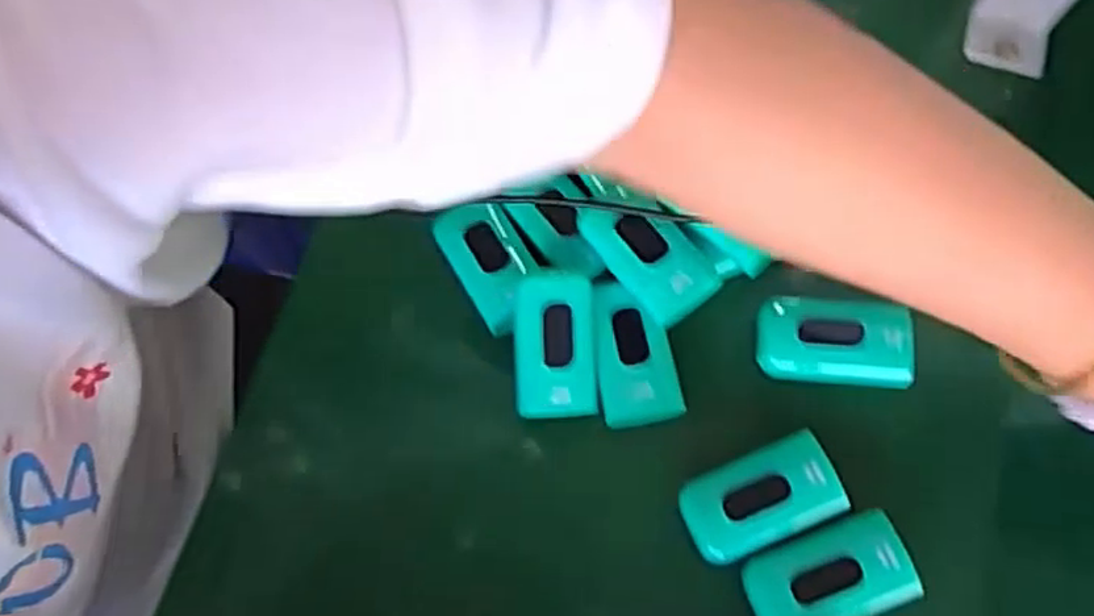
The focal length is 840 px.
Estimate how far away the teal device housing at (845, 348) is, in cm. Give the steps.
Opposite edges: (755, 337), (914, 347)
Real span ≈ 7.3 cm
Span in pixels = √((914 - 755)² + (347 - 337)²) = 159 px
Depth = focal length · real span / span in pixels = 840 · 7.3 / 159 = 38.6 cm
